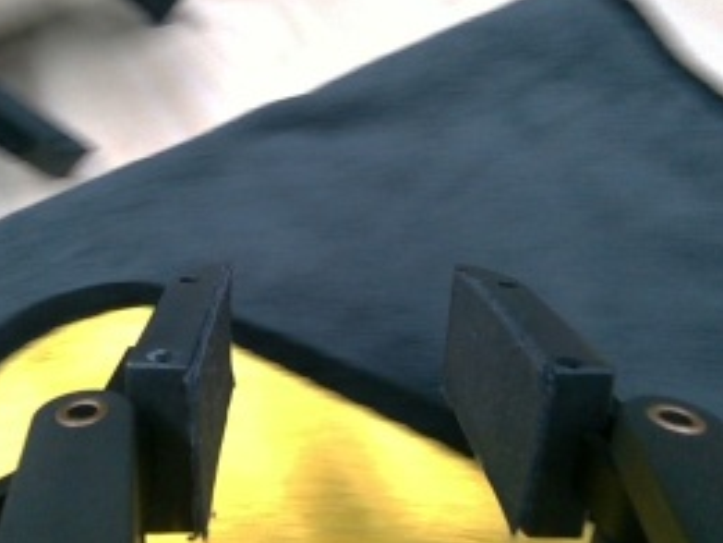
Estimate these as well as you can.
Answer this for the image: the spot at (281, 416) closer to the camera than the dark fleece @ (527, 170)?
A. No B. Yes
B. Yes
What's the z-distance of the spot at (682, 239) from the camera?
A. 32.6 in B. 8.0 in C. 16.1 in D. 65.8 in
B. 8.0 in
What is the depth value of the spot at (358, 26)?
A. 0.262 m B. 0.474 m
A. 0.262 m
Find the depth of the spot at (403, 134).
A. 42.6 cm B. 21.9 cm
B. 21.9 cm
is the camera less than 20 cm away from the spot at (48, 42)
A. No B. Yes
A. No
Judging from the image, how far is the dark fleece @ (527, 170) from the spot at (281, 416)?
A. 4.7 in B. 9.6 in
A. 4.7 in
